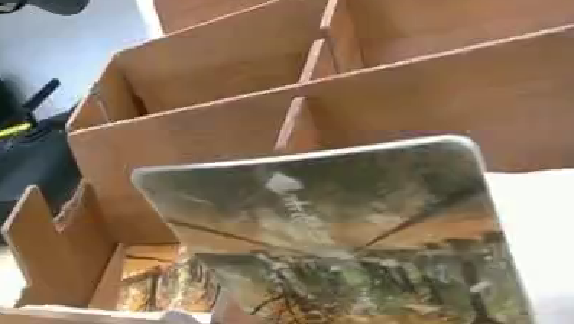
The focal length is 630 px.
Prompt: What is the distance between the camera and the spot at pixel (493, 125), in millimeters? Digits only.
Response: 166

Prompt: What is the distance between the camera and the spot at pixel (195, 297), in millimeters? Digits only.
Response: 209

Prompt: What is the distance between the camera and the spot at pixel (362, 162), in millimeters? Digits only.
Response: 89

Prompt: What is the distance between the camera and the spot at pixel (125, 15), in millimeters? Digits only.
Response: 629

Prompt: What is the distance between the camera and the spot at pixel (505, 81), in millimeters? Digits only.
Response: 161

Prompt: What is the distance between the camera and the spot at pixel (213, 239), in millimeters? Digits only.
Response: 111

